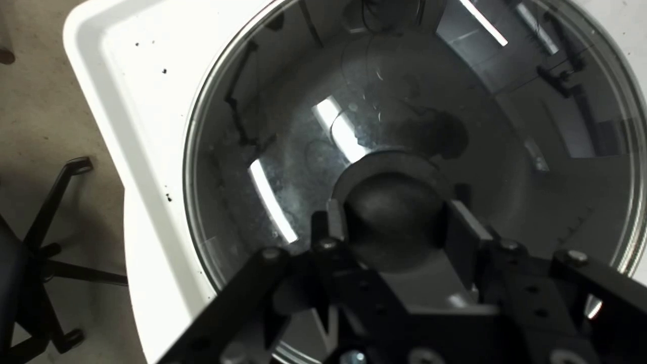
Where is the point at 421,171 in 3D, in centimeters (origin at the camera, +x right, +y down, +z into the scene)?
(4.5, -0.5, 17.1)

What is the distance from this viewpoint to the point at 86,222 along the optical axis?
1.228 metres

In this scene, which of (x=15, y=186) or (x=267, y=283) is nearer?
(x=267, y=283)

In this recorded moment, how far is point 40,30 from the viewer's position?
1105mm

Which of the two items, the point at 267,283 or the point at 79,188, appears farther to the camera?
the point at 79,188

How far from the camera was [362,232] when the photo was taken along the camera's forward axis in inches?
6.40

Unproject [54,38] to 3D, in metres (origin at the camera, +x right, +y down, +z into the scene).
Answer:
(-0.800, -0.430, 1.101)

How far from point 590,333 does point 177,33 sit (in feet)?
1.152

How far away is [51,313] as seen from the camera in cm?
108.4

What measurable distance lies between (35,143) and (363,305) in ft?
4.794

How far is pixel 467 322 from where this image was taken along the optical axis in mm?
94

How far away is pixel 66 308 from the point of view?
132.5 cm

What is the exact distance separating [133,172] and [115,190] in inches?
37.94

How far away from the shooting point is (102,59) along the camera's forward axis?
339 mm

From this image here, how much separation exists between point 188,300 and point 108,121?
0.601 feet

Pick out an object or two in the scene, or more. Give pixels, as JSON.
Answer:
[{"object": "glass lid", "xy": [283, 132]}]

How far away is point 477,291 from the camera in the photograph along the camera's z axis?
0.457 feet

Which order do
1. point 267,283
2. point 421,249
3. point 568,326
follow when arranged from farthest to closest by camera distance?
1. point 421,249
2. point 267,283
3. point 568,326
